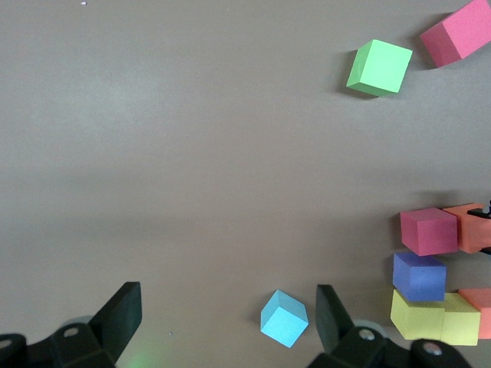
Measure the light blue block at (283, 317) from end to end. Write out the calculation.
Actual span ≈ 8.0 cm
Edges: (272, 338), (295, 299)
Span in pixels = √((295 − 272)² + (338 − 299)²) = 45 px
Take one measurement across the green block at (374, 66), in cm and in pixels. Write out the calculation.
Actual span ≈ 7.6 cm
Edges: (355, 61), (404, 76)
Span in pixels = √((404 − 355)² + (76 − 61)²) = 51 px
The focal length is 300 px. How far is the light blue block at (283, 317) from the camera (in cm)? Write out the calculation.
Depth = focal length × actual span / span in pixels = 300 × 8.0 / 45 = 53.3 cm
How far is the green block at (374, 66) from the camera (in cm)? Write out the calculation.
Depth = focal length × actual span / span in pixels = 300 × 7.6 / 51 = 44.7 cm
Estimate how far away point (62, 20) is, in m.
0.485
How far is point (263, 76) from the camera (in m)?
0.489
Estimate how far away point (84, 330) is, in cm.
10.7
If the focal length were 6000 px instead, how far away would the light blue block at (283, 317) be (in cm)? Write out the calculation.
Depth = focal length × actual span / span in pixels = 6000 × 8.0 / 45 = 1066.7 cm
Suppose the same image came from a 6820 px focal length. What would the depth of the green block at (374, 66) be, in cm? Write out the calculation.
Depth = focal length × actual span / span in pixels = 6820 × 7.6 / 51 = 1016.3 cm
